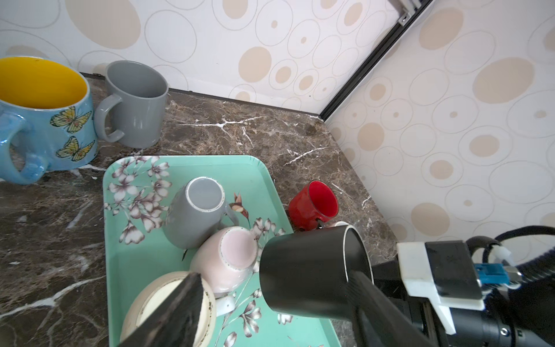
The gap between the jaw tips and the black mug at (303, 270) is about 98 mm.
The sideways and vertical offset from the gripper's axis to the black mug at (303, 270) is 27 mm to the right and 71 mm down.
